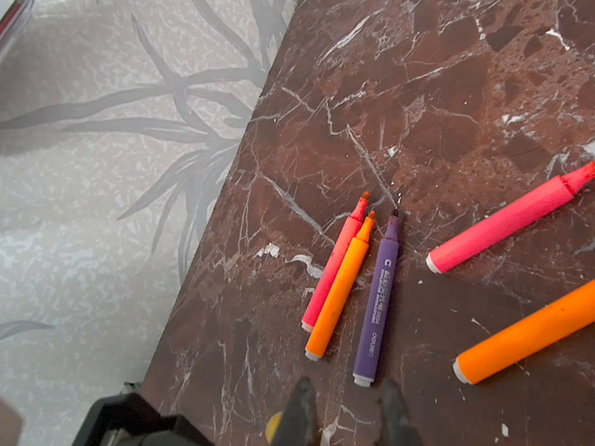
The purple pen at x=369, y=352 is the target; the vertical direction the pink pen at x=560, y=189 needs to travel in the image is down.
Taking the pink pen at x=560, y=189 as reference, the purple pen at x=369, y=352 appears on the left side in the photo.
